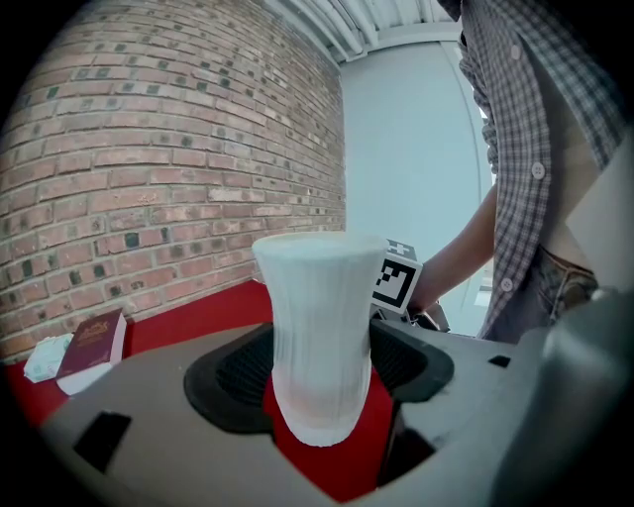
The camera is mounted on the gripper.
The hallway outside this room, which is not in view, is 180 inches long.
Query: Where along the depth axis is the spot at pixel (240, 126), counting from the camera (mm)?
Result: Approx. 438mm
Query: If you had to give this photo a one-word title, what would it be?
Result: Vase
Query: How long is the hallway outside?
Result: 180 inches
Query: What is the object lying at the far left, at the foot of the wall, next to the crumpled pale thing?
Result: It is a thick, dark maroon book.
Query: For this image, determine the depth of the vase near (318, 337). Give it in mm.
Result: Approx. 72mm
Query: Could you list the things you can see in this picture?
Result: I can see a white vase-like vessel, a book, a crumpled pale item, a brick wall, a red surface, a black-and-white marker, gripper parts and a person in a checked shirt.
